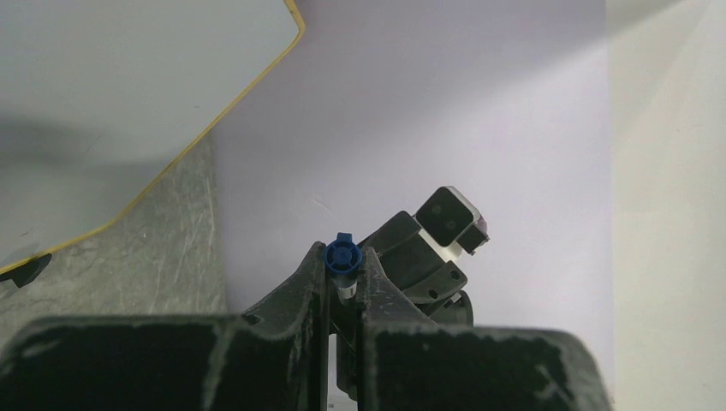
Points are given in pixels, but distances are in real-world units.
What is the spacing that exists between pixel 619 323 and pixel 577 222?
30.3 cm

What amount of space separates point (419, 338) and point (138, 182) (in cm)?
36.2

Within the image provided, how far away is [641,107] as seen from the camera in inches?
34.58

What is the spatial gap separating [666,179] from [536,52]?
0.451 meters

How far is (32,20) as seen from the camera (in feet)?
0.375

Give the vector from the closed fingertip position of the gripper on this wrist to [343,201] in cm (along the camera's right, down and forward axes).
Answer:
(-3.3, -3.1, 64.1)

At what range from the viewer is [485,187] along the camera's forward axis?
2.603ft

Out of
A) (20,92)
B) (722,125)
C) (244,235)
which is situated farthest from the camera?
(722,125)

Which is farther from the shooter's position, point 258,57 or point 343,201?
point 343,201

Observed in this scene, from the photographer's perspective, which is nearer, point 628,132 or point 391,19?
point 391,19

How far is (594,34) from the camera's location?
79.9cm

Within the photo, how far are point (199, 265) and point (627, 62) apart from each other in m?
1.051

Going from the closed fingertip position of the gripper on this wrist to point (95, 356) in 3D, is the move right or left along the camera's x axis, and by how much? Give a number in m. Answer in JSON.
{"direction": "left", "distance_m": 0.019}

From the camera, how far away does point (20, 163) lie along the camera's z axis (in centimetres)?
16.9

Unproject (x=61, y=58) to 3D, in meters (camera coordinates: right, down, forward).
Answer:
(-0.111, -0.055, 0.135)

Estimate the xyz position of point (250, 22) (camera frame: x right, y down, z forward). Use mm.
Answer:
(-71, -118, 234)

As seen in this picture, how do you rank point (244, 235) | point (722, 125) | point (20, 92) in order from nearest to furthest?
point (20, 92), point (244, 235), point (722, 125)

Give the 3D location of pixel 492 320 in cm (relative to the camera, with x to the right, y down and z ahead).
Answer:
(28.0, 24.2, 78.9)

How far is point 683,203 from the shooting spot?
87.8 cm

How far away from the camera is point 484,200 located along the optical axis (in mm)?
794

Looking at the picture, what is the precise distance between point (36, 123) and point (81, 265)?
27.1cm

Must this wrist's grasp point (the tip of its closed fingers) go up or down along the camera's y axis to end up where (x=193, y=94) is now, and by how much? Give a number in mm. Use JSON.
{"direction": "up", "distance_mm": 98}

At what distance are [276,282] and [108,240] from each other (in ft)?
1.354

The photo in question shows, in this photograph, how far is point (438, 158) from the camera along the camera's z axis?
2.603ft

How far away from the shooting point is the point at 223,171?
792 mm

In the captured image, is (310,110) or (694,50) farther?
(694,50)

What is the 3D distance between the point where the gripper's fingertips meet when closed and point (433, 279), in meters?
0.140
